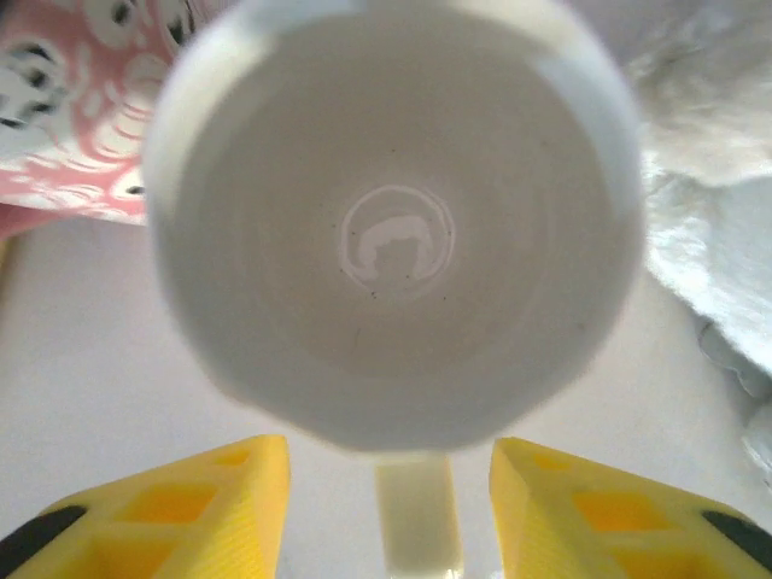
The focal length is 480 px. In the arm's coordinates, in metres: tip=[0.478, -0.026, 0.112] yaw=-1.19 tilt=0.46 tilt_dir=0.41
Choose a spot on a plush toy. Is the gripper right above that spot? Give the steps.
Plush toy: pixel (712, 241)
Spot straight below the gripper: (393, 372)
Error right in the image ≈ 0.094 m
Error up in the image ≈ 0.047 m
Image right, in the arm's axes = (cos(yaw), sin(yaw)) = (cos(-1.19), sin(-1.19)) = (0.372, -0.928)
Image up, in the arm's axes = (-sin(yaw), cos(yaw)) = (0.928, 0.372)
Move = error right × image right + error up × image up = 0.094 × (0.372, -0.928) + 0.047 × (0.928, 0.372) = (0.079, -0.070) m
New position = tip + move = (0.478, -0.026) + (0.079, -0.070) = (0.557, -0.096) m
Distance to move = √(0.079² + (-0.070)²) = 0.106 m
Lined up (within 0.02 m)? 0.106 ≥ 0.02, so no
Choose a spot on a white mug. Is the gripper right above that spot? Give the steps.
White mug: pixel (392, 229)
Spot straight below the gripper: (393, 372)
Error right in the image ≈ 0.000 m
Error up in the image ≈ 0.051 m
Image right, in the arm's axes = (cos(yaw), sin(yaw)) = (cos(-1.19), sin(-1.19)) = (0.372, -0.928)
Image up, in the arm's axes = (-sin(yaw), cos(yaw)) = (0.928, 0.372)
Move = error right × image right + error up × image up = 0.000 × (0.372, -0.928) + 0.051 × (0.928, 0.372) = (0.047, 0.019) m
New position = tip + move = (0.478, -0.026) + (0.047, 0.019) = (0.525, -0.007) m
Distance to move = √(0.047² + 0.019²) = 0.051 m
Lined up (within 0.02 m)? 0.051 ≥ 0.02, so no
